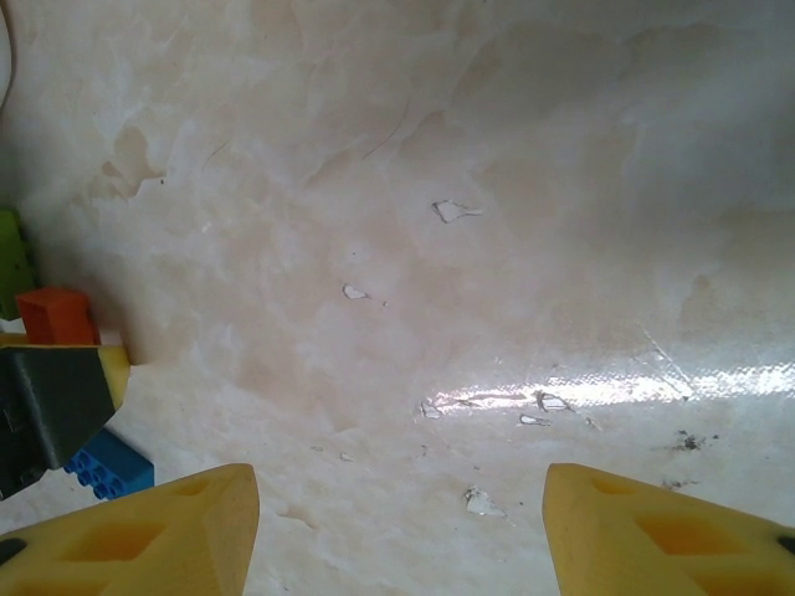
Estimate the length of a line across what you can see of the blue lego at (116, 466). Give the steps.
Physical size ≈ 3.5 cm
Edges: (95, 494), (131, 448)
Size in the image = sqrt((131 - 95)^2 + (494 - 448)^2) = 58 px
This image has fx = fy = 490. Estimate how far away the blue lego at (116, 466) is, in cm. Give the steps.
Depth = focal length * physical size / size in the image = 490 * 3.5 / 58 = 29.6 cm
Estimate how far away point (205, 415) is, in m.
0.264
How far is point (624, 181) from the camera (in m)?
0.131
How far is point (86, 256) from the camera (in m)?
0.268
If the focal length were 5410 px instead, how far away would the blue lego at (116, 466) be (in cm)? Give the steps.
Depth = focal length * physical size / size in the image = 5410 * 3.5 / 58 = 326.5 cm
